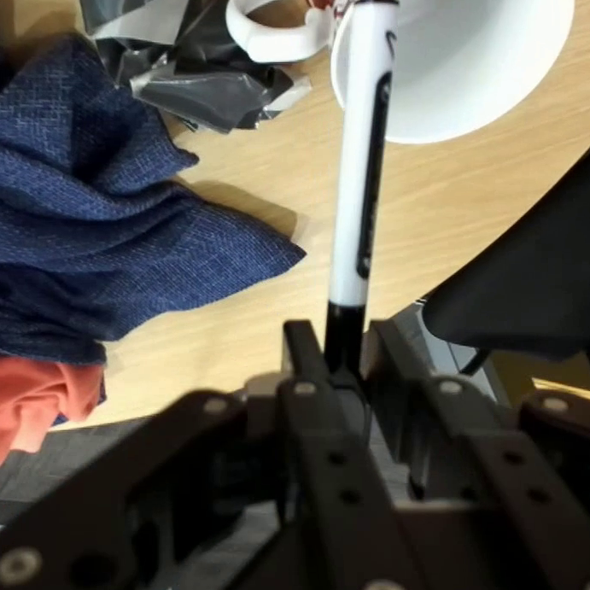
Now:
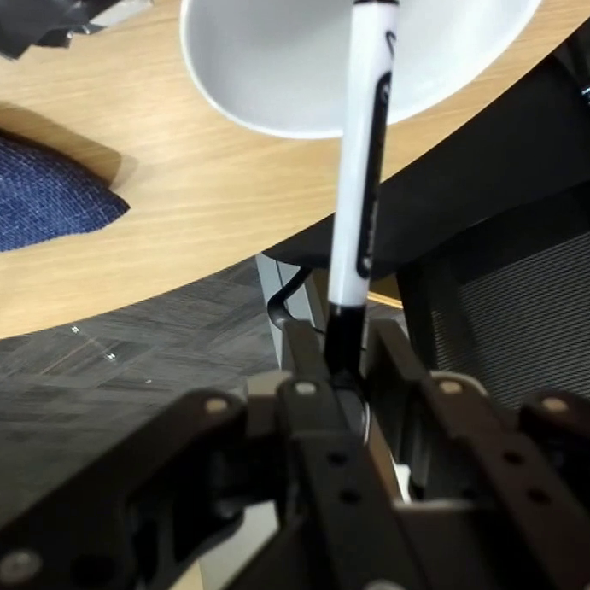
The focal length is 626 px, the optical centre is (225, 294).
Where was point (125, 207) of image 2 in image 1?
[302, 253]
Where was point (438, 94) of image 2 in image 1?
[521, 96]
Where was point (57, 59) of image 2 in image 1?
[249, 142]
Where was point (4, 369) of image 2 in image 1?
hidden
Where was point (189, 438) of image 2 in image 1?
on the gripper
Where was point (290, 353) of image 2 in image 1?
on the gripper
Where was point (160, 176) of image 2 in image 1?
[327, 228]
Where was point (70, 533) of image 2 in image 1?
on the gripper
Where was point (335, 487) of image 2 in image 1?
on the gripper
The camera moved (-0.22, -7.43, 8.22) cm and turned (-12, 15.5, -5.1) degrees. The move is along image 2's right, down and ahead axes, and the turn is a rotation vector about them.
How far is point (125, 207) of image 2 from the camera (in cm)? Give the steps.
In image 1: (302, 253)
Lens distortion: small
Without the rotation = (302, 253) rotated by (12, -15.5, 5.1) degrees = (140, 116)
Parallax in y = 116 − 207 = -91 px
Pixels from centre = 116 − 294 = -178 px
Depth = (focal length × move down − pixels from centre × move ahead) / parallax = (626 × (-7.43) − (-178) × 8.22) / (-91) = (-4651.18 − (-1463.16)) / (-91) = -3188.02 / (-91) = 35.0 cm
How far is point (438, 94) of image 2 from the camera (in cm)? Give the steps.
In image 1: (521, 96)
Lens distortion: small
Without the rotation = (521, 96) rotated by (12, -15.5, 5.1) degrees = (370, -14)
Parallax in y = -14 − 94 = -108 px
Pixels from centre = -14 − 294 = -308 px
Depth = (focal length × move down − pixels from centre × move ahead) / parallax = (626 × (-7.43) − (-308) × 8.22) / (-108) = (-4651.18 − (-2531.76)) / (-108) = -2119.42 / (-108) = 19.6 cm
